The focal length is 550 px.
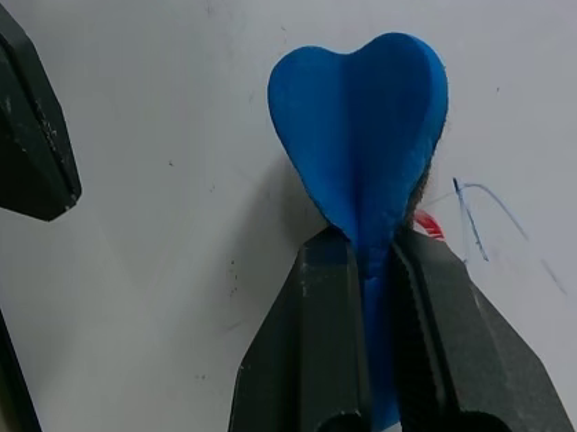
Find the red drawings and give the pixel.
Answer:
(427, 224)

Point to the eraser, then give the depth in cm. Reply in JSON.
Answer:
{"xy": [358, 138], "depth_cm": 10.2}

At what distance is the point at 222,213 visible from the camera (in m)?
0.13

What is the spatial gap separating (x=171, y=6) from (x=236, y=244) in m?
0.07

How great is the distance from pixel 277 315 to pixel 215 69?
0.08 m

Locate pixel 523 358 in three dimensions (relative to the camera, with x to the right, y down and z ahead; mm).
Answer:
(29, 17, 66)

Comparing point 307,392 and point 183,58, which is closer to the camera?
point 307,392

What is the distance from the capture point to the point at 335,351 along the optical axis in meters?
0.07

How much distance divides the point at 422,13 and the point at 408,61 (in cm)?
4.2

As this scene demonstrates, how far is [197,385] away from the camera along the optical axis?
0.12 metres

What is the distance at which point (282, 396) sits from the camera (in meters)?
0.07

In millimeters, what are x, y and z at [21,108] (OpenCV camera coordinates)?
(-42, -17, 86)

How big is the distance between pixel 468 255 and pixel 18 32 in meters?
0.10

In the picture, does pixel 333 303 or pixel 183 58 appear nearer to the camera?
pixel 333 303

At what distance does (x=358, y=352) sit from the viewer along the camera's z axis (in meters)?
0.07

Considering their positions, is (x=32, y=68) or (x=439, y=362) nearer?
(x=439, y=362)

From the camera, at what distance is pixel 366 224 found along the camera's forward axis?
3.73 inches

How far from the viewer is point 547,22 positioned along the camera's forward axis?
12.5 centimetres

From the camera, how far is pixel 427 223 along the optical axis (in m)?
0.12
